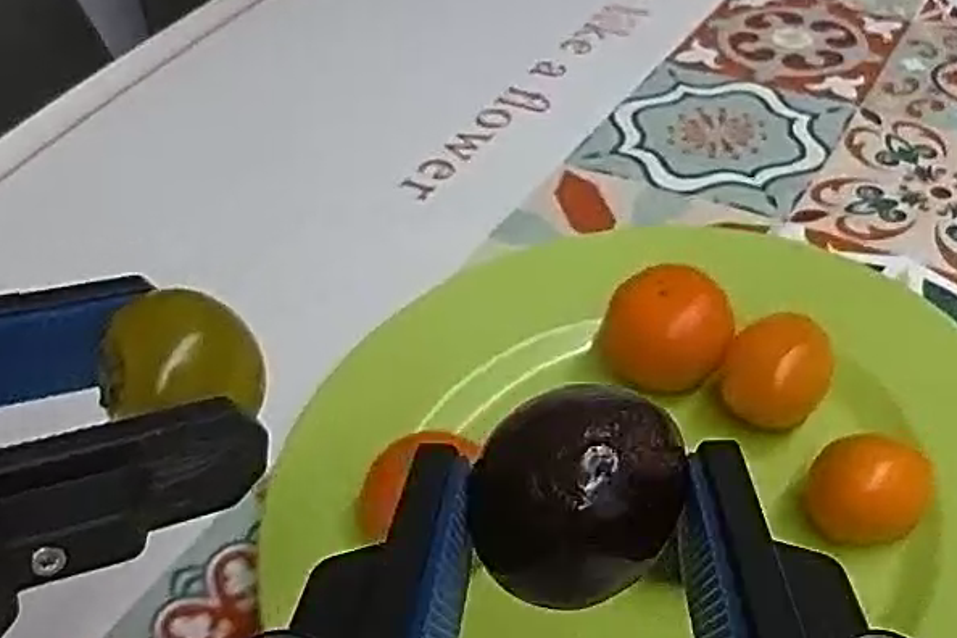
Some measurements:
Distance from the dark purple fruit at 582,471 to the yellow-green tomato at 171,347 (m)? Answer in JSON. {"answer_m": 0.069}
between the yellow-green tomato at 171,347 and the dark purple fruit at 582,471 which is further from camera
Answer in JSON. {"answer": "yellow-green tomato"}
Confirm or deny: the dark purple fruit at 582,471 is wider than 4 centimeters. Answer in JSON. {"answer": false}
